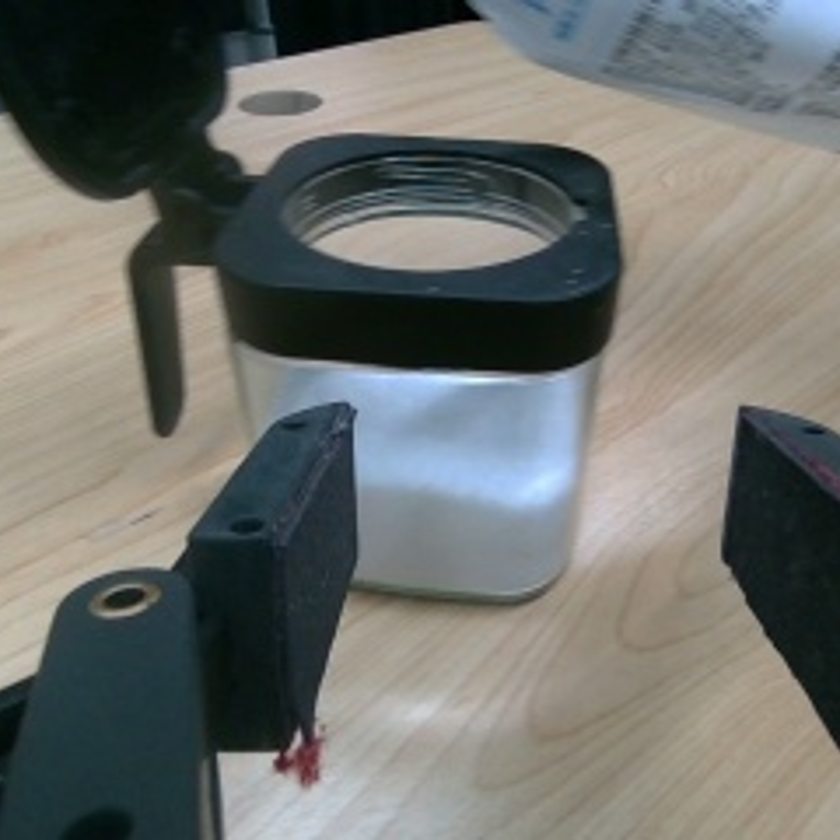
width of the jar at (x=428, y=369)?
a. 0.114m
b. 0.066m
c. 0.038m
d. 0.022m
b. 0.066m
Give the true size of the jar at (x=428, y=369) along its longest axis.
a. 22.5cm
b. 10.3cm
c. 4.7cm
b. 10.3cm
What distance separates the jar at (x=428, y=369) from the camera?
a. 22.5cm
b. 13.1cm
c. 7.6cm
b. 13.1cm
